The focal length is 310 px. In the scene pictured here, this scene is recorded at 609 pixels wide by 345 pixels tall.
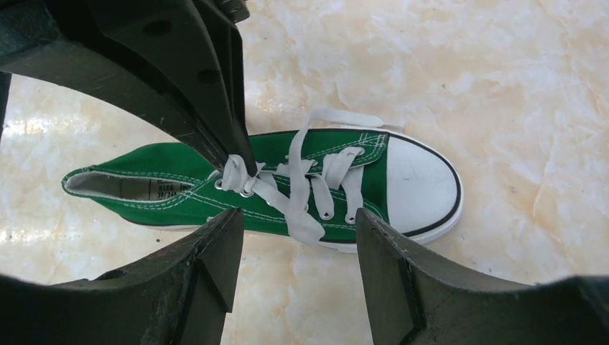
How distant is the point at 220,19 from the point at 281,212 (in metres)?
0.111

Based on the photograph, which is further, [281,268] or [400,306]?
[281,268]

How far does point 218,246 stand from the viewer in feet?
0.341

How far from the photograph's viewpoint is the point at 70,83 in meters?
0.093

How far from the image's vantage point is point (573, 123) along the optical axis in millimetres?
251

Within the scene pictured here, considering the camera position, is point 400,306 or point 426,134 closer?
point 400,306

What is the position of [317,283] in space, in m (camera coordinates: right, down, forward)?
(0.010, 0.083, 0.237)

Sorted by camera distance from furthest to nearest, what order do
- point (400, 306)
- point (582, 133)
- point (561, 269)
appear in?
1. point (582, 133)
2. point (561, 269)
3. point (400, 306)

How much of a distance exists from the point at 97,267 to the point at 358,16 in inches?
12.32

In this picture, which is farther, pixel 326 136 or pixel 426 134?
pixel 426 134

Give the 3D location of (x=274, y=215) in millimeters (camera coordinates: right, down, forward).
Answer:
(-19, 26, 195)

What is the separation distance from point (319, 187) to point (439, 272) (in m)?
0.120

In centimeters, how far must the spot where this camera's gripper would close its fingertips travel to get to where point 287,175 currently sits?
5.1

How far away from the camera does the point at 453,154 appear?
252 mm

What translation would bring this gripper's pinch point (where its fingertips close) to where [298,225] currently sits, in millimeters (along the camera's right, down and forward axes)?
(0, 7, 23)

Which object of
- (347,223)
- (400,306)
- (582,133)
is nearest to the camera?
(400,306)

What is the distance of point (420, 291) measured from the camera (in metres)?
0.067

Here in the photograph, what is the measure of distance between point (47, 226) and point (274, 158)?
208 mm

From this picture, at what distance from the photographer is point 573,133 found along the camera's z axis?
250 millimetres

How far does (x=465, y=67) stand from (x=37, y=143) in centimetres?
38.7

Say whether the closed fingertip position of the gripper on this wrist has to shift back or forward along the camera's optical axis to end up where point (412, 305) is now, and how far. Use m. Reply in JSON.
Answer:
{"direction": "back", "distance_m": 0.079}

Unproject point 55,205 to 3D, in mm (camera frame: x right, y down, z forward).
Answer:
(-214, 27, 263)

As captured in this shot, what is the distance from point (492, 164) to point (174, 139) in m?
0.266

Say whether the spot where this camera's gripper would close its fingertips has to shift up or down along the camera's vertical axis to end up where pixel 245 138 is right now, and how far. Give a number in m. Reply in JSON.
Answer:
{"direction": "up", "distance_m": 0.041}

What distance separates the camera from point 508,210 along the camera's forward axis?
0.786 feet

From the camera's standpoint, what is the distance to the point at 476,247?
0.235 metres

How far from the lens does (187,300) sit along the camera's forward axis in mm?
77
